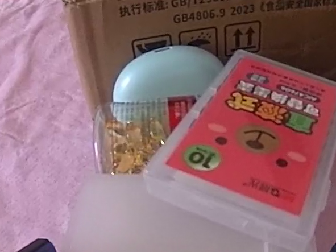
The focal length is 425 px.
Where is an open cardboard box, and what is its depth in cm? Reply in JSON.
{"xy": [256, 11], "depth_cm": 21.0}
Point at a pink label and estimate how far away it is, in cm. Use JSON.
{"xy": [248, 152], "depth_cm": 13.8}
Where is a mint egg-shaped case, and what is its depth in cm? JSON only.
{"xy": [166, 72], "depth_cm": 20.0}
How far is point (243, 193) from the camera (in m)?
0.12
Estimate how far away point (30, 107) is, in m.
0.25
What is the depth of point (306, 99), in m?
0.17
